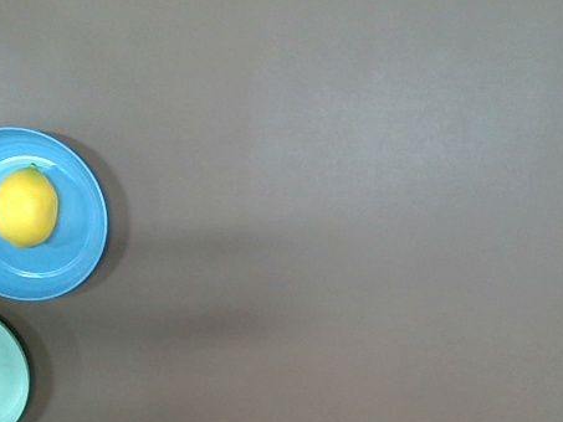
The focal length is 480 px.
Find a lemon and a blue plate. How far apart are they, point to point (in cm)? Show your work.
Lemon: pixel (26, 206), depth ≈ 51.0 cm
Blue plate: pixel (77, 232), depth ≈ 56.8 cm
Difference in the image plane ≈ 3.5 cm
Depth difference = 56.8 - 51.0 = 5.8 cm
Distance = √(difference in the image plane² + depth difference²) = √(3.5² + 5.8²) = 6.8 cm
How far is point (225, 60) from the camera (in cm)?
54.3
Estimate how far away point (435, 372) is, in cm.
61.1
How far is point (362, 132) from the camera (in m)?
0.56
